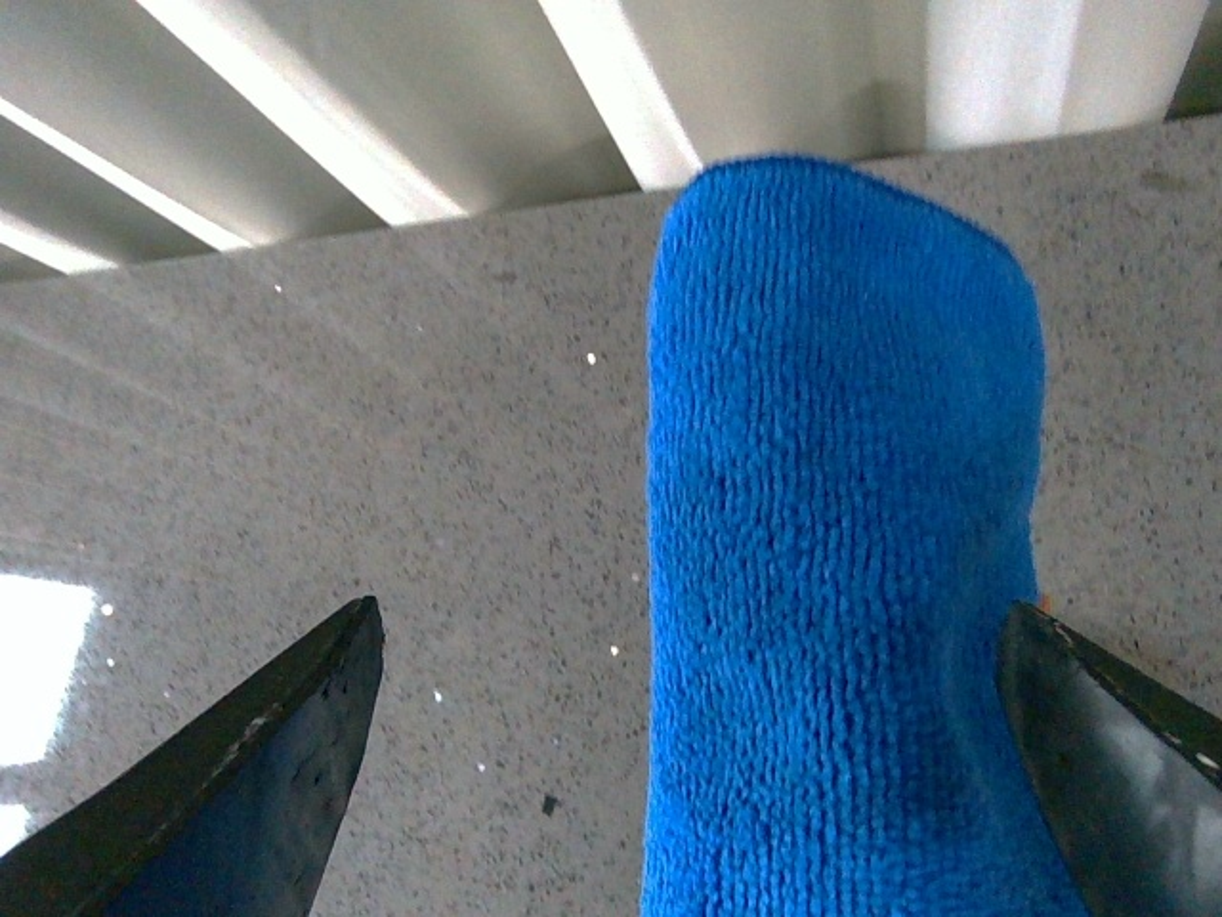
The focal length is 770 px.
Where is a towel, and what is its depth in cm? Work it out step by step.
Location: (846, 348)
Opposite edges: (650, 537), (1028, 537)
Size in the image = 1028 - 650 = 378 px
Physical size ≈ 6.2 cm
Depth = focal length · physical size / size in the image = 770 · 6.2 / 378 = 12.6 cm
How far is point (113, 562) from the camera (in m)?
0.443
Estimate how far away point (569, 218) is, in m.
0.383
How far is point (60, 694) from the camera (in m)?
0.425
